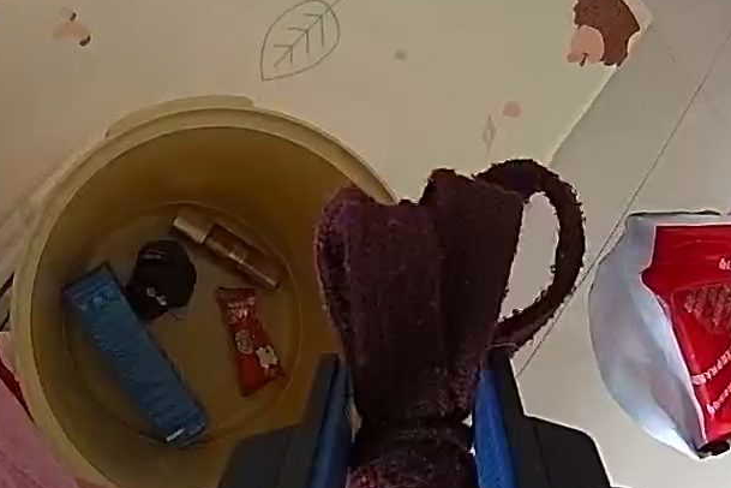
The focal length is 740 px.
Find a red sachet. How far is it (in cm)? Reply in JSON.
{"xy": [250, 340], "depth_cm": 70.4}
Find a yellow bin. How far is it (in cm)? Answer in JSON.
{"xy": [49, 256], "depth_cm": 45.0}
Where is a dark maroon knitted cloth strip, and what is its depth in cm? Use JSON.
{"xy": [409, 340], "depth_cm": 10.9}
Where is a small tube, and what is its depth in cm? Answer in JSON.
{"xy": [223, 247], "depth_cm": 69.6}
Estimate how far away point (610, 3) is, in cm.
98.2
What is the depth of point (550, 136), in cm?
90.5
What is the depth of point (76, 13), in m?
0.69
